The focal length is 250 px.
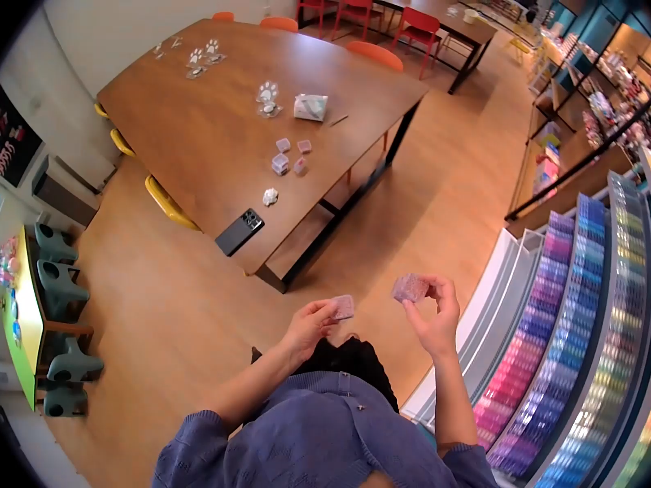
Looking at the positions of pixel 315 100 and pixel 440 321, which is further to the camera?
pixel 315 100

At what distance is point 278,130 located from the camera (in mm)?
856

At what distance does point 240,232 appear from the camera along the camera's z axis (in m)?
0.74

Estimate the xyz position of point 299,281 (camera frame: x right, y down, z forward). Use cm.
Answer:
(-14.4, 21.0, 138.6)

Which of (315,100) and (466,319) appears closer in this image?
(315,100)

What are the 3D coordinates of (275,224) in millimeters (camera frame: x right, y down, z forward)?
(-156, -59, 769)

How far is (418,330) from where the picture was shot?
0.35m

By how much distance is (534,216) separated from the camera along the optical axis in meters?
1.20

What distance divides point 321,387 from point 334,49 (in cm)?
136.3

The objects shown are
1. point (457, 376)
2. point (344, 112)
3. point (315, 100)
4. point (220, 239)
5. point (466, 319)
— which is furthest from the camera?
point (466, 319)

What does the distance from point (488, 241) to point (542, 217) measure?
45.4cm

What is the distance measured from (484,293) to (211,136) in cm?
174.4

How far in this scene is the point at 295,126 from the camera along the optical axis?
87.5 centimetres

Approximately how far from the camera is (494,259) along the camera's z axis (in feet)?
4.73

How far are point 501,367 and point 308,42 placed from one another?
1848mm

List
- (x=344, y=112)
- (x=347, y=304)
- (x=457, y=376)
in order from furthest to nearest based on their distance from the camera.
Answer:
(x=344, y=112) > (x=347, y=304) > (x=457, y=376)

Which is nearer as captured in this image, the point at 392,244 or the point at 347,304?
the point at 347,304

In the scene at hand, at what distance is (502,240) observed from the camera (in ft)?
4.71

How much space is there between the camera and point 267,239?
75.7 centimetres

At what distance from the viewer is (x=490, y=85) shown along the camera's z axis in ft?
6.39

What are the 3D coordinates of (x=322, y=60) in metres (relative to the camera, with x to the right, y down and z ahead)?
(-0.029, -0.875, 0.958)

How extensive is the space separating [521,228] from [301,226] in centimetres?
149.9

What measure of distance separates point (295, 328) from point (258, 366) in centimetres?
9.2
